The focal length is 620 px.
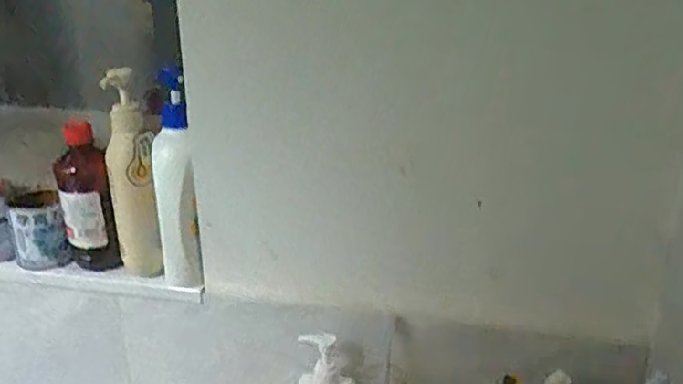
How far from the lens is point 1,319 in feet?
2.669

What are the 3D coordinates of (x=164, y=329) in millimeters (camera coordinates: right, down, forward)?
(-212, 165, 742)

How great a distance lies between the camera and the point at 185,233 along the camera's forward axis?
0.701 metres

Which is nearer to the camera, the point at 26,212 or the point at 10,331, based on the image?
the point at 26,212

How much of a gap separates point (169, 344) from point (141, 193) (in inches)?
7.61

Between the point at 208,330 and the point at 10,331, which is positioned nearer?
the point at 208,330

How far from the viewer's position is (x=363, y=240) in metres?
0.637

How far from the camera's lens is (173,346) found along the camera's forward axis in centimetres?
75.0

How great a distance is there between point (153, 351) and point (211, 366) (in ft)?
0.257

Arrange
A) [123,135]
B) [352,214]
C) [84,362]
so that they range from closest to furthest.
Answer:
[352,214] < [123,135] < [84,362]

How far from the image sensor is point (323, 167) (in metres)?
0.583

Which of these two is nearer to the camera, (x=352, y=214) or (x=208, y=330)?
(x=352, y=214)

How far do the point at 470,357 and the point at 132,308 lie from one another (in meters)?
0.404

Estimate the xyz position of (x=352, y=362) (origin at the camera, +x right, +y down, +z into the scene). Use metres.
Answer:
(0.013, 0.193, 0.699)

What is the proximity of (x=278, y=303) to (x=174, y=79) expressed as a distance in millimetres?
277

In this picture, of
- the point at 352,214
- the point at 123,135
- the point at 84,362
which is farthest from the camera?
the point at 84,362

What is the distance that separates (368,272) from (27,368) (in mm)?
513

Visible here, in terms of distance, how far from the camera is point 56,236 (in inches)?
29.31

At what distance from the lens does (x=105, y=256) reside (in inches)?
30.01

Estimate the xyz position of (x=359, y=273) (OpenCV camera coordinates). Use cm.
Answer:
(1.9, 8.8, 66.5)

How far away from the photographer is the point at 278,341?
68.7cm

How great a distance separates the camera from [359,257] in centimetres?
65.4

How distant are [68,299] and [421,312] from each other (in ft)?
1.435
